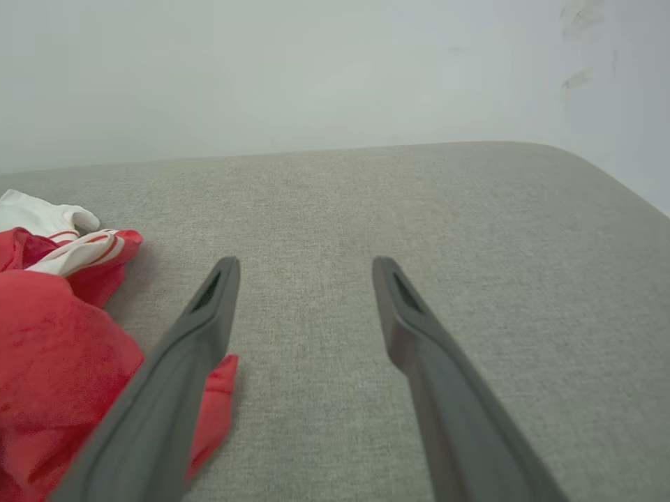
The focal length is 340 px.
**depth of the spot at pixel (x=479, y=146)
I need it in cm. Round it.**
42 centimetres.

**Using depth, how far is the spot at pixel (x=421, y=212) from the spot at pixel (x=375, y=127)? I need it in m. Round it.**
0.32 metres.

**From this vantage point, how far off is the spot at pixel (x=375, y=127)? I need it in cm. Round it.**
56 centimetres.

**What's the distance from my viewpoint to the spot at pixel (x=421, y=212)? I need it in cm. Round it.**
29 centimetres.

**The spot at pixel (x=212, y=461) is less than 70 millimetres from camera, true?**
Nope.

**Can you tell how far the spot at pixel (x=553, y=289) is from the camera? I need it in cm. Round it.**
23 centimetres.

